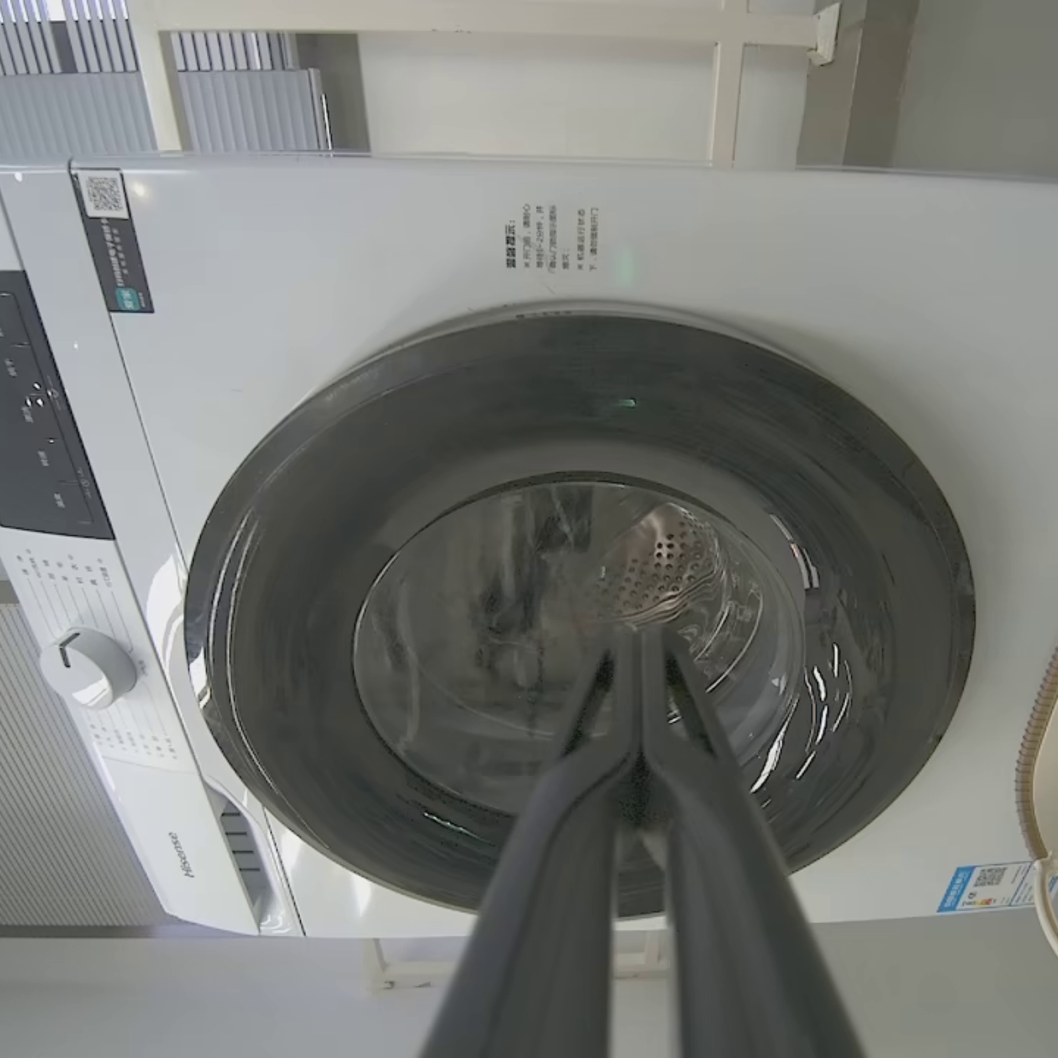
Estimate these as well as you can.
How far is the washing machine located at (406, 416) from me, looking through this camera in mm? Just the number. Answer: 343
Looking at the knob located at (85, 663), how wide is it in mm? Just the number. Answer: 49
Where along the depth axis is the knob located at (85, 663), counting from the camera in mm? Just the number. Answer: 428
